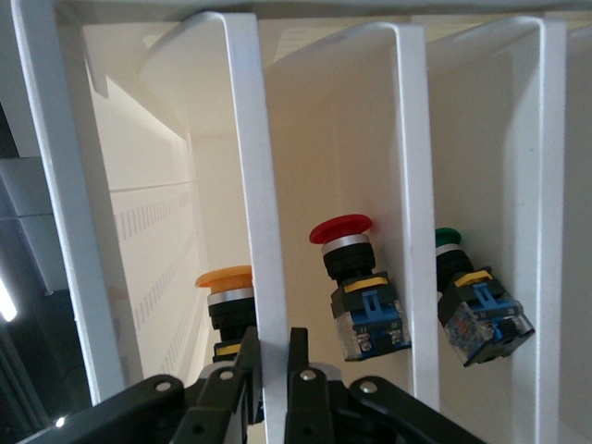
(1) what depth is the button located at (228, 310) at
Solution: 0.197 m.
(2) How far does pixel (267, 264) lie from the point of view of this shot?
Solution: 0.141 m.
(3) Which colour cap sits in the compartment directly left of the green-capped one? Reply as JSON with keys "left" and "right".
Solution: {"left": "red", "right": "green"}
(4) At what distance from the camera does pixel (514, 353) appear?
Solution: 0.193 m.
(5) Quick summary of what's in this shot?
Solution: A black gripper is in front of a white bin split by dividers, with mushroom-head push buttons in its compartments.
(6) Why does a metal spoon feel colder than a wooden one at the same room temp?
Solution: Metal conducts heat away from your hand faster than wood does.
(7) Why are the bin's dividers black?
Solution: They aren't, they're white.
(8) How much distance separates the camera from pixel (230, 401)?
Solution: 0.100 m.
